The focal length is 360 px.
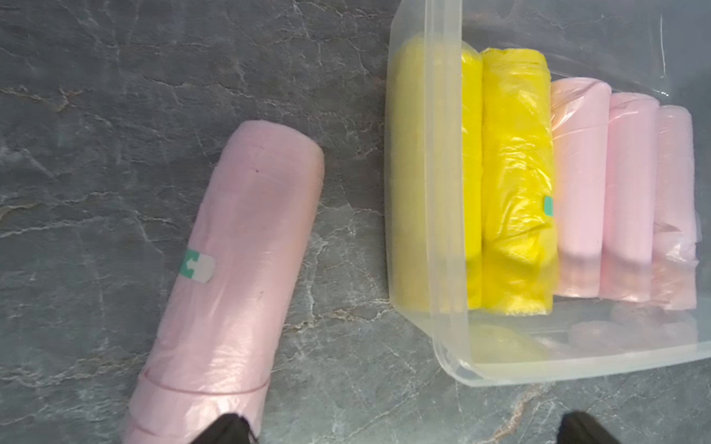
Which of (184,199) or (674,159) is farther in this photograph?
(674,159)

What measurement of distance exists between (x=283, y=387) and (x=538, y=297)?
0.146 metres

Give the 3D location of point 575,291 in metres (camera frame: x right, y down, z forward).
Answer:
(0.134, 0.040, 0.205)

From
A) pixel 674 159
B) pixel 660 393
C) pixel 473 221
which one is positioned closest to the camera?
pixel 473 221

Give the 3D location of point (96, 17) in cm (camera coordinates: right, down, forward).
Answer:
(-12.1, -9.0, 18.7)

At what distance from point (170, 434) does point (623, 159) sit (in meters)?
0.275

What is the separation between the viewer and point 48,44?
0.181 m

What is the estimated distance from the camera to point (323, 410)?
20.5 centimetres

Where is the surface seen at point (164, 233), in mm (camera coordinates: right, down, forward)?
(-92, 5, 189)

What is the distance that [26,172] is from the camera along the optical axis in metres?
0.177

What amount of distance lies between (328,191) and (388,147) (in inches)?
1.77

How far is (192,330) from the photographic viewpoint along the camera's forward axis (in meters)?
0.147

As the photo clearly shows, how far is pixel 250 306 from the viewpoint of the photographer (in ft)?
0.501

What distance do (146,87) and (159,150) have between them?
2.9 cm

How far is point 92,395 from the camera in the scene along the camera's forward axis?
178 mm

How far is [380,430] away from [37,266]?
0.186 meters

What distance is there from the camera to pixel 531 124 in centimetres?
19.0

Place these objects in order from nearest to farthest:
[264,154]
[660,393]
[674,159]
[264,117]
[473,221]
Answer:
1. [264,154]
2. [473,221]
3. [264,117]
4. [674,159]
5. [660,393]

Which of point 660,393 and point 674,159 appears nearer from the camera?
point 674,159

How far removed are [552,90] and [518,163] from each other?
0.058 meters

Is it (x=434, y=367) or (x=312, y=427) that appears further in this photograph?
(x=434, y=367)

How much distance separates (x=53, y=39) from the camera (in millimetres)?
182

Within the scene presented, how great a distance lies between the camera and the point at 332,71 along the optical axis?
0.217 meters
